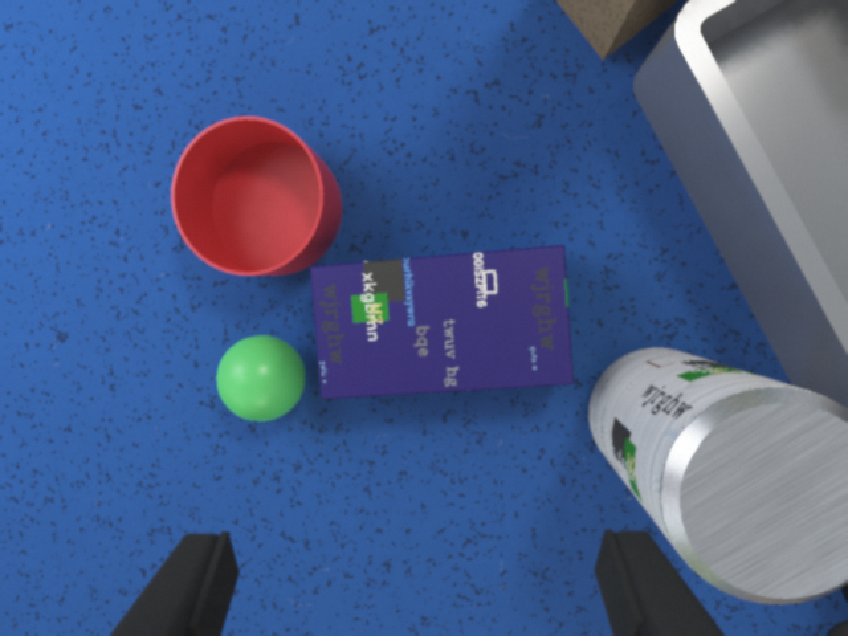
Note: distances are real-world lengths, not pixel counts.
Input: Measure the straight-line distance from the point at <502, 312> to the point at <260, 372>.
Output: 11.5 centimeters
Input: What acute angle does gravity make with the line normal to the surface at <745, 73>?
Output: 0 deg
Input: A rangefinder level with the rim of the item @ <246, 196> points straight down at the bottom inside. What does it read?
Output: 3.6 centimeters
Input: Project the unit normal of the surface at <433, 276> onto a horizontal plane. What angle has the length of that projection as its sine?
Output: 0 deg
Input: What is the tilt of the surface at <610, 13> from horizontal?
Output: 90 deg
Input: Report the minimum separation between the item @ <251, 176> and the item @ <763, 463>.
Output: 15.2 centimeters
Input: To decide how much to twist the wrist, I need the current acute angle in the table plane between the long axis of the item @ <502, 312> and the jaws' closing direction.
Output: 4 deg
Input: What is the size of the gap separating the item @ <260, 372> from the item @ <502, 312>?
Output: 1.4 centimeters
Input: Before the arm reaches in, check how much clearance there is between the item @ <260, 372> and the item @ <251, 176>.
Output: 3.0 centimeters
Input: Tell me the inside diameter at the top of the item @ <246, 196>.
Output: 7.0 centimeters
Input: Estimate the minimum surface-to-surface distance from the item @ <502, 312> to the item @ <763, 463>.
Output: 1.7 centimeters
